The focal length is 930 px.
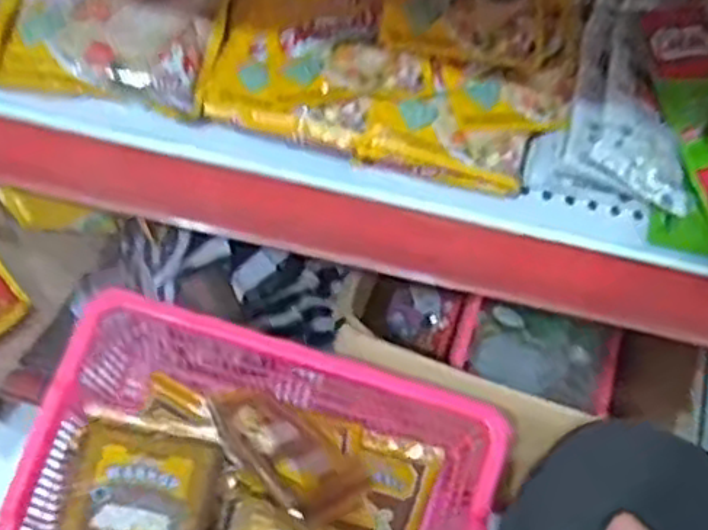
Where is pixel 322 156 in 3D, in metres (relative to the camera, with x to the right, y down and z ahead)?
(-0.018, -0.060, 0.520)

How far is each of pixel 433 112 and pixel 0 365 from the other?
1.282 ft

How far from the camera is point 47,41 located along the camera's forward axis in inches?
19.90

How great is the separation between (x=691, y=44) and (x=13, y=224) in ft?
1.54

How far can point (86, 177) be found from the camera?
0.54 metres

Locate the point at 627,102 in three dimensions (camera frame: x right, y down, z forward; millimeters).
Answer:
(144, -85, 503)

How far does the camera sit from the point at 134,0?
1.721 feet

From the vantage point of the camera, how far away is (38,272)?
2.264 ft

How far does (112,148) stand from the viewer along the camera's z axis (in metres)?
0.53

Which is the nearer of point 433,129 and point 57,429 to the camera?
point 433,129

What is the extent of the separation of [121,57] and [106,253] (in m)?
0.28

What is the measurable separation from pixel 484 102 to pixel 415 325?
1.268 ft

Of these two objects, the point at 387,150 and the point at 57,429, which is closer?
the point at 387,150

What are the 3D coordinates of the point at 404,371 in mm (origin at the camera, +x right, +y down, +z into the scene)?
(37, 79, 690)

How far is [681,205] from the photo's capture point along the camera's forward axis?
1.629ft

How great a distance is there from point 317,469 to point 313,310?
22.6 centimetres

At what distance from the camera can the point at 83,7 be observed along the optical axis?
51.9 centimetres

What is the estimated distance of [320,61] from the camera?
49.7cm

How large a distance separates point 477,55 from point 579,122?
0.211ft

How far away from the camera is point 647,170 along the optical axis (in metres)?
0.49

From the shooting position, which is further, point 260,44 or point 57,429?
point 57,429
